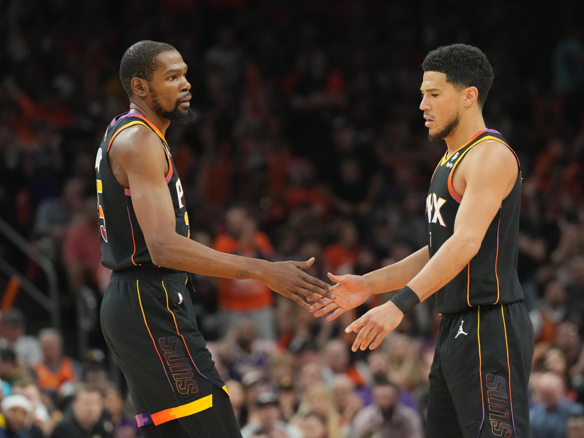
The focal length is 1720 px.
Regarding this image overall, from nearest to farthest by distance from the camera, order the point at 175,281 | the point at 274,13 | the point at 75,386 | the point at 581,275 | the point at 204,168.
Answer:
the point at 175,281 → the point at 75,386 → the point at 581,275 → the point at 204,168 → the point at 274,13

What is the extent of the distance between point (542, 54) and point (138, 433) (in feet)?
50.3

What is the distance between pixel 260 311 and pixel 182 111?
44.6 feet

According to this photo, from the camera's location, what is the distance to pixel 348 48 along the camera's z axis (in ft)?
102

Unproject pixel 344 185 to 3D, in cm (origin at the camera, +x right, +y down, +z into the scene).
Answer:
(83, -53, 2717)

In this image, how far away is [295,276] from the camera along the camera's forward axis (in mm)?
9383

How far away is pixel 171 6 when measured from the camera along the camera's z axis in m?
31.9

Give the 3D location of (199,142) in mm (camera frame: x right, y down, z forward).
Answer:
(-1547, -1267, 28602)

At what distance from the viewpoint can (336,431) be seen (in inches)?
756

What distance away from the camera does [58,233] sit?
80.1 feet

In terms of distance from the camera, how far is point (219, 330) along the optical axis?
2346 cm

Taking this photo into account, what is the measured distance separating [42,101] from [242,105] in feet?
11.1

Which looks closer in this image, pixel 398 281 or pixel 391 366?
pixel 398 281

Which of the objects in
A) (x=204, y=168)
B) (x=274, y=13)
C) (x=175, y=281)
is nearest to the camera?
(x=175, y=281)

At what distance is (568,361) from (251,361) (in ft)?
13.4

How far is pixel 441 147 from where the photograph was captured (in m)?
29.0

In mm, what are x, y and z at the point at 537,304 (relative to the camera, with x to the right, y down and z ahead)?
(3287, 1152, 22984)

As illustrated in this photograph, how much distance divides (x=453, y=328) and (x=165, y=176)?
1.78 metres

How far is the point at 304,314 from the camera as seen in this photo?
23249mm

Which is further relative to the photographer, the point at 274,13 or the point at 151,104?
the point at 274,13

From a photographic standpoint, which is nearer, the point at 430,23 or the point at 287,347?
the point at 287,347

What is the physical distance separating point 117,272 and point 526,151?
800 inches

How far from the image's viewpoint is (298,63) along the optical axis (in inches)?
1200
